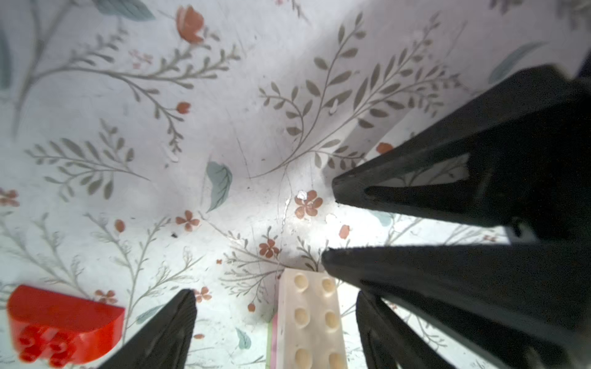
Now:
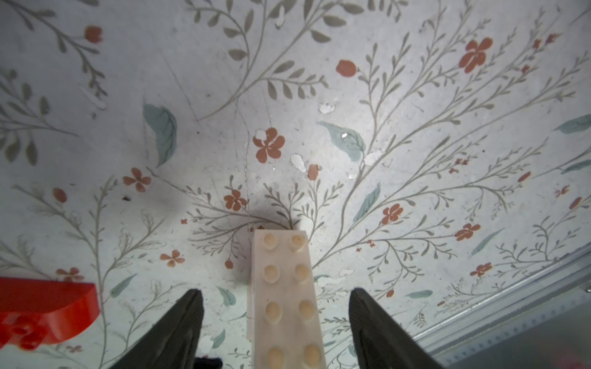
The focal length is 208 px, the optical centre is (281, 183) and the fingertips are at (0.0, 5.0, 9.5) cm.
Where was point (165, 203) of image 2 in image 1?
[206, 243]
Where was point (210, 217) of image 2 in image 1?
[243, 261]
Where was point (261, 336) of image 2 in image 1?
out of view
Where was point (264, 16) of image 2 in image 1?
[320, 105]
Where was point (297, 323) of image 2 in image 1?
out of view
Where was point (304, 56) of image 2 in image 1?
[349, 137]
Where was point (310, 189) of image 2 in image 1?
[340, 247]
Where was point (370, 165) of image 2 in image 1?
[399, 231]
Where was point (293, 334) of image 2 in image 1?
out of view
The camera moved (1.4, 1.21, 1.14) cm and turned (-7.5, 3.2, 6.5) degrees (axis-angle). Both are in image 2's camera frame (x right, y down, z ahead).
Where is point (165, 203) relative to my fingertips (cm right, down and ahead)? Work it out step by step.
Match in image 1: (206, 243)
Lens distortion: small
With the camera's turn undone = (206, 243) rotated by (7.5, -3.2, -6.5) degrees = (201, 224)
Shift in x = 201 - 165 = 36 px
Pixels from centre = 201 - 281 = -80 px
Depth = (focal length × move right - pixels from centre × move ahead) / shift = (208 × 1.4 - (-80) × 1.14) / 36 = (291.2 - (-91.2)) / 36 = 382.4 / 36 = 10.6 cm
Right of the camera = (x - centre x) × depth / focal length = (165 - 281) × 10.6 / 208 = -5.9 cm
Down from the camera = (y - centre y) × depth / focal length = (203 - 183) × 10.6 / 208 = 1.0 cm
From the fingertips = (right, down, depth) - fingertips = (-5.9, 1.0, 10.6) - (0.0, 5.0, 9.5) = (-5.9, -4.0, 1.1) cm
Between the fingers? no
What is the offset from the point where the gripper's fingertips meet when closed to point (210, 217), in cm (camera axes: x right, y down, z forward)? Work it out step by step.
Match in image 1: (243, 261)
Lens distortion: small
With the camera's turn undone = (243, 261) rotated by (7.5, -3.2, -6.5) degrees = (240, 236)
Shift in x = 240 - 210 = 30 px
Pixels from centre = 240 - 281 = -41 px
Depth = (focal length × move right - pixels from centre × move ahead) / shift = (208 × 1.4 - (-41) × 1.14) / 30 = (291.2 - (-46.74)) / 30 = 337.94 / 30 = 11.3 cm
Right of the camera ≈ -3.9 cm
Down from the camera ≈ 1.7 cm
From the fingertips = (right, down, depth) - fingertips = (-3.9, 1.7, 11.3) - (0.0, 5.0, 9.5) = (-3.9, -3.3, 1.8) cm
Between the fingers? no
